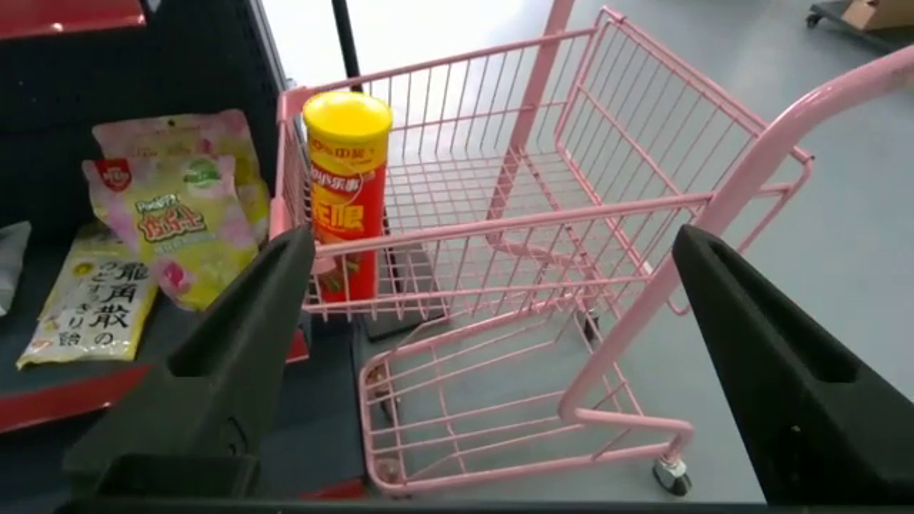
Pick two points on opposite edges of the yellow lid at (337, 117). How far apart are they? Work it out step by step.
Actual size: about 6.5 cm
Edges: (304, 117), (392, 117)
Size in pixels = 392 - 304 = 88 px
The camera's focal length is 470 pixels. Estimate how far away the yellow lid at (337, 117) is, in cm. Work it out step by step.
Distance from the camera = focal length * actual size / size in pixels = 470 * 6.5 / 88 = 34.7 cm
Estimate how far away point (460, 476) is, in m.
0.852
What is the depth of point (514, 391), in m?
1.070
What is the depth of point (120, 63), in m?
0.553
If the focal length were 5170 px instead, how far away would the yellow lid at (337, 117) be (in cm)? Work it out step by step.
Distance from the camera = focal length * actual size / size in pixels = 5170 * 6.5 / 88 = 381.9 cm
